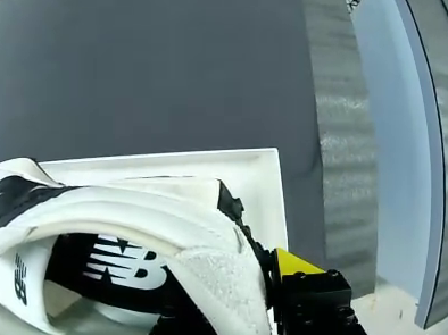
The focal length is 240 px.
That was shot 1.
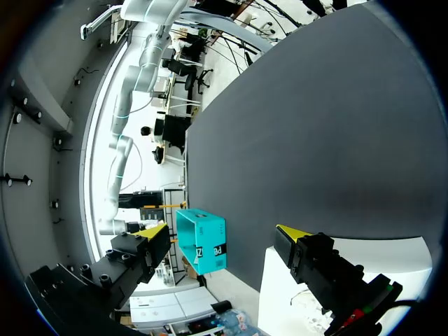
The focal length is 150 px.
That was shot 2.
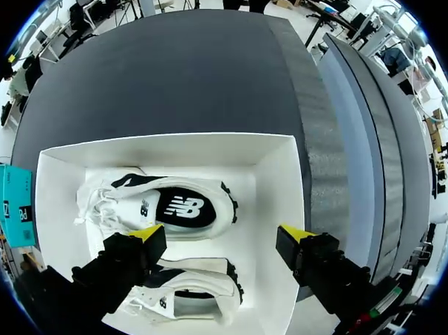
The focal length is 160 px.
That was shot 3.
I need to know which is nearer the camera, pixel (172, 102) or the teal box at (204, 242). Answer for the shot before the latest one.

the teal box at (204, 242)

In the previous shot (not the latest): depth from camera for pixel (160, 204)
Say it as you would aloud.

two hundred seventy centimetres

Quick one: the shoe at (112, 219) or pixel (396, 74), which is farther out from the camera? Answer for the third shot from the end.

pixel (396, 74)

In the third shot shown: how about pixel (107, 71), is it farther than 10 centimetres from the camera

yes

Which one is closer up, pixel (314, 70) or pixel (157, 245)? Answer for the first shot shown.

pixel (157, 245)

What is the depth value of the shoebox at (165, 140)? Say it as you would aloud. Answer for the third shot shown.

fourteen centimetres

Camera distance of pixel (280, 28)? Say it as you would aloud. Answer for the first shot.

forty-two centimetres

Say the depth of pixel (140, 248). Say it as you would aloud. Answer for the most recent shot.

seven centimetres

